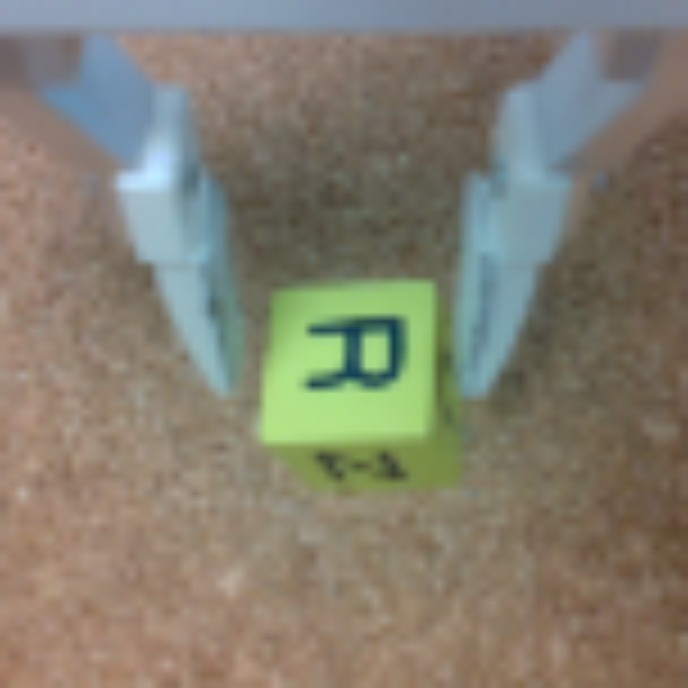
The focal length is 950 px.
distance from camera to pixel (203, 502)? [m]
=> ~0.216 meters.
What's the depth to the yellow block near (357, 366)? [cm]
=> ~17.8 centimeters.
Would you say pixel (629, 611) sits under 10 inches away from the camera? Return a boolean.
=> True
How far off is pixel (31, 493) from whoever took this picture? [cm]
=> ~22.7 centimeters.
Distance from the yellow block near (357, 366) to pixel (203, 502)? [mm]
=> ~60 millimeters.
